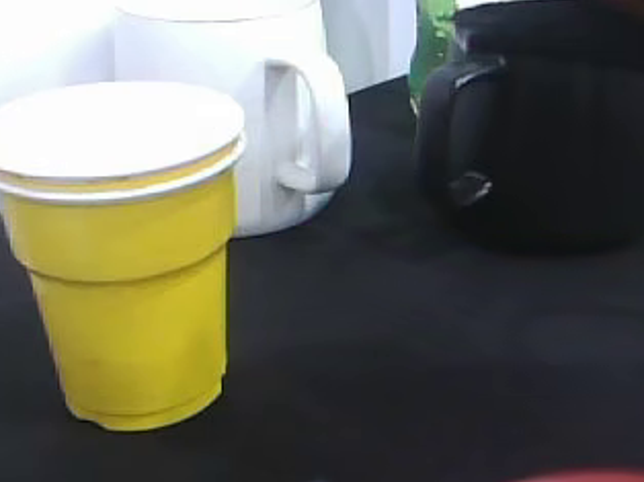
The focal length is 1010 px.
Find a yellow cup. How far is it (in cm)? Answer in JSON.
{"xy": [111, 175], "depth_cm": 24.4}
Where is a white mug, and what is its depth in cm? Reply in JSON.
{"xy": [245, 35], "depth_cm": 37.3}
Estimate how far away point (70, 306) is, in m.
0.268
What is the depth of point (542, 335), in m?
0.328
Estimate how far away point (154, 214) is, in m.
0.253
